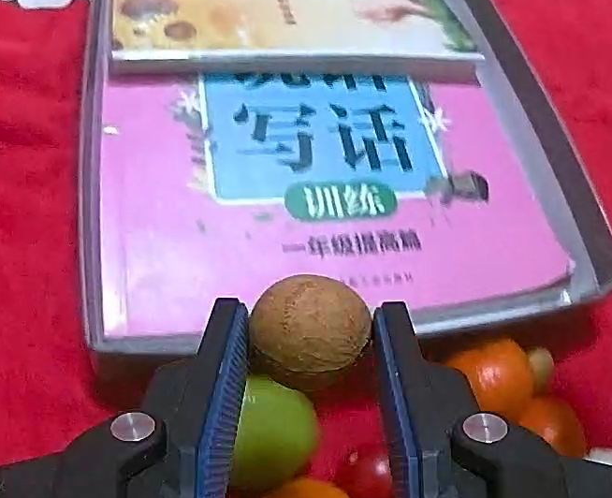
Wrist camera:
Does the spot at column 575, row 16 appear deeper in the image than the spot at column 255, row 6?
yep

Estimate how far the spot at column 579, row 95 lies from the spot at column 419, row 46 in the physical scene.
around 0.115 metres

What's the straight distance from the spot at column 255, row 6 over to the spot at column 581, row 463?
around 0.275 metres

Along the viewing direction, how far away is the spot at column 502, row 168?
around 0.289 metres

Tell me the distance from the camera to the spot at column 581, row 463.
around 0.077 metres

